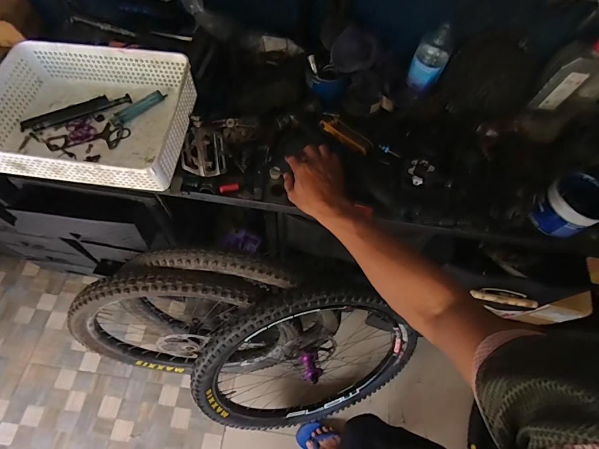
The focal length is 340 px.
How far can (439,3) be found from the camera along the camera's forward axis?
67.5 cm

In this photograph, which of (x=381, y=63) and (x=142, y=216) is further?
(x=142, y=216)

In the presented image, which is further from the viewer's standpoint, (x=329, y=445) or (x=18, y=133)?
(x=329, y=445)

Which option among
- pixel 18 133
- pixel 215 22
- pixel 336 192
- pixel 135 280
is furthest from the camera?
pixel 135 280

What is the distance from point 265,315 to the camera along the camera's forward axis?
32.08 inches

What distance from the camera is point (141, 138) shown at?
624mm

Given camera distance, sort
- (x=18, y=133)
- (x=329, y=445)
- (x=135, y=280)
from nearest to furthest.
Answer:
(x=18, y=133), (x=135, y=280), (x=329, y=445)

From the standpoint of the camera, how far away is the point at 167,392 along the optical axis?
1252mm

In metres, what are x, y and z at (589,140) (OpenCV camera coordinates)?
(0.689, -0.200, 0.807)

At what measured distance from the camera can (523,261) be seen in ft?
2.45

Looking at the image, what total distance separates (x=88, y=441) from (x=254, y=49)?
1383mm

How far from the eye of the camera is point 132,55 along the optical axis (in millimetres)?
612

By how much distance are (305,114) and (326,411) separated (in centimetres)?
104.3

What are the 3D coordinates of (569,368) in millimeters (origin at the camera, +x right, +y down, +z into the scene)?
(799, 427, 1005)

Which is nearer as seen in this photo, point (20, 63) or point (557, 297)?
point (20, 63)

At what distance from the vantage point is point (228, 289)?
0.83m

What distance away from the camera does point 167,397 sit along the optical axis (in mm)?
1245

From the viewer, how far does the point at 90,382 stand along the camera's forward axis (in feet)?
4.15

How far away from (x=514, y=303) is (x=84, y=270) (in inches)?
54.78

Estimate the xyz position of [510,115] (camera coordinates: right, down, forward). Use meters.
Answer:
(0.474, -0.246, 0.765)

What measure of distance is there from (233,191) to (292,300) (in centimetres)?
30.6

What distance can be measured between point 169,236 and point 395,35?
0.76 meters

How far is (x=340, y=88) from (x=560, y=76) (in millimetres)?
485
